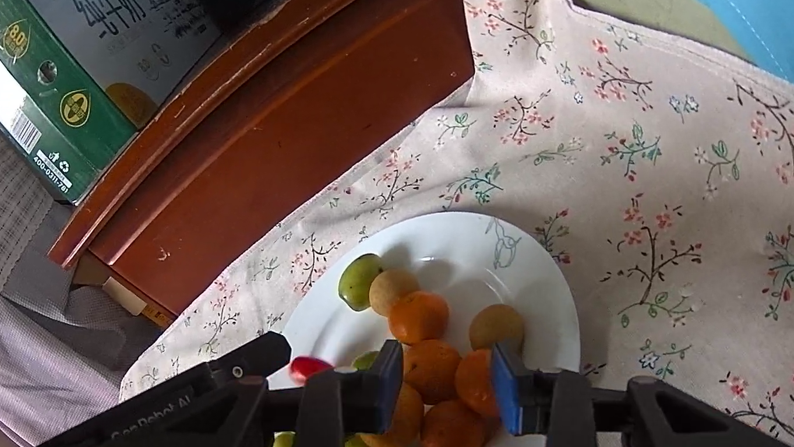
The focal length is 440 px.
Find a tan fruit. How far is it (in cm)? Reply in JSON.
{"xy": [496, 326], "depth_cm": 20.3}
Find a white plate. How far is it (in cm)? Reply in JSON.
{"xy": [541, 265], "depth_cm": 22.4}
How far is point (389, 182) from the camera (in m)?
0.358
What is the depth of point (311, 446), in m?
0.065
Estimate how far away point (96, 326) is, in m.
0.469
